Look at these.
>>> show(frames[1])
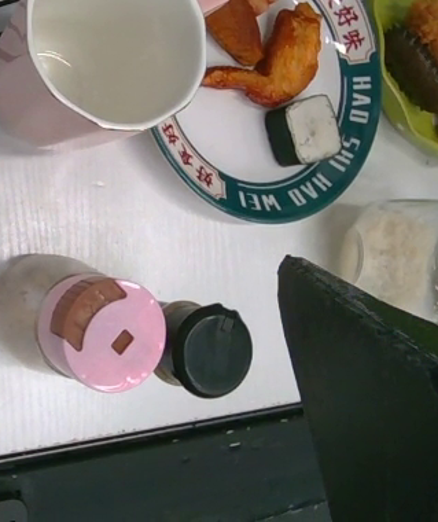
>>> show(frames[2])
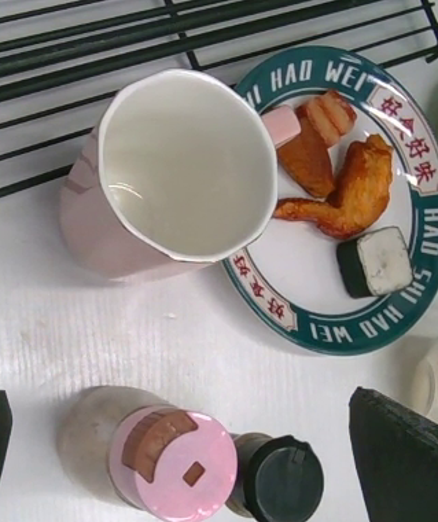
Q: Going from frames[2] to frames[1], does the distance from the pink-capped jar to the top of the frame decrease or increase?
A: decrease
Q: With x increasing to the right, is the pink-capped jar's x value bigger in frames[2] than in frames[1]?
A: yes
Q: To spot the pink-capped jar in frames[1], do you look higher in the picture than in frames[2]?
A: yes
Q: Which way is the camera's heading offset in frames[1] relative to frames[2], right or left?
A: right
